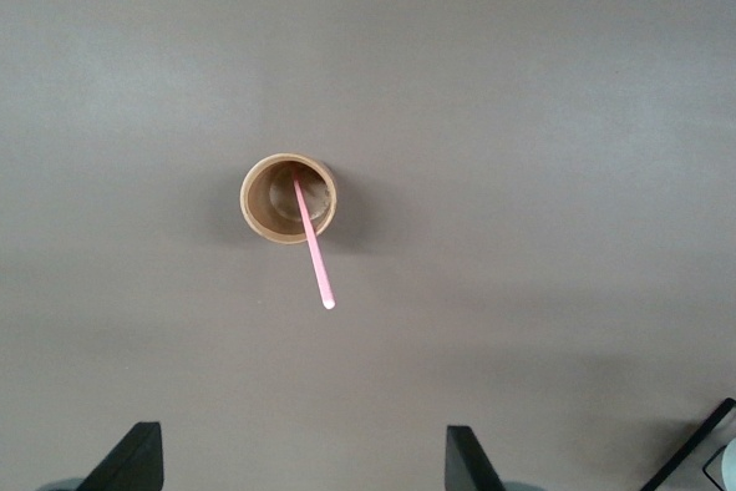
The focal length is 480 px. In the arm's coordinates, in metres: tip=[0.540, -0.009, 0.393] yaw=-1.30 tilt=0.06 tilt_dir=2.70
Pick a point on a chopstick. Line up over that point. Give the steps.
Chopstick: at (314, 247)
Spot straight below the gripper: (332, 303)
Error right in the image: about -0.017 m
Error up in the image: about 0.033 m
Image right, in the arm's axes = (cos(yaw), sin(yaw)) = (cos(-1.30), sin(-1.30)) = (0.267, -0.964)
Image up, in the arm's axes = (-sin(yaw), cos(yaw)) = (0.964, 0.267)
Move = error right * image right + error up * image up = -0.017 * (0.267, -0.964) + 0.033 * (0.964, 0.267) = (0.027, 0.025) m
Goal = tip + move = (0.540, -0.009) + (0.027, 0.025) = (0.567, 0.016) m
Distance to move = sqrt(0.027^2 + 0.025^2) = 0.037 m
Lined up before moving (within 0.02 m)? 0.037 >= 0.02, so no
